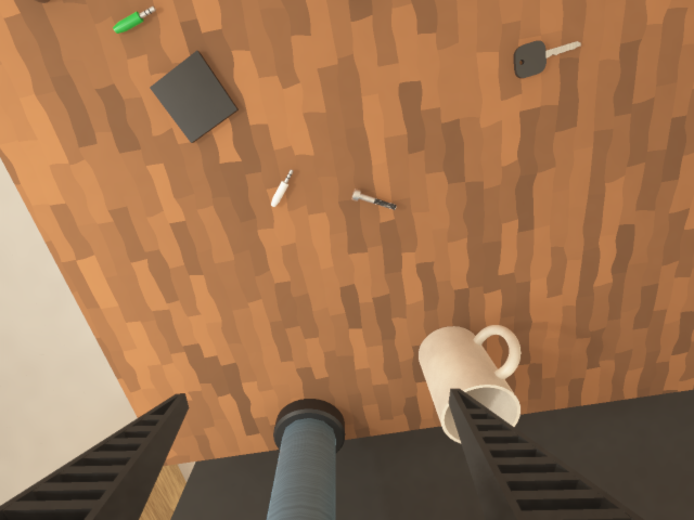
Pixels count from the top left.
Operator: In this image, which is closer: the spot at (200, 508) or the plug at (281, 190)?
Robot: The plug at (281, 190).
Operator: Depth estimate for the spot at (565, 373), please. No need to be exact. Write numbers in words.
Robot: Forty-one centimetres.
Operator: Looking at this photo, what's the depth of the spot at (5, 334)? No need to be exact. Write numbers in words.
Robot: One hundred nine centimetres.
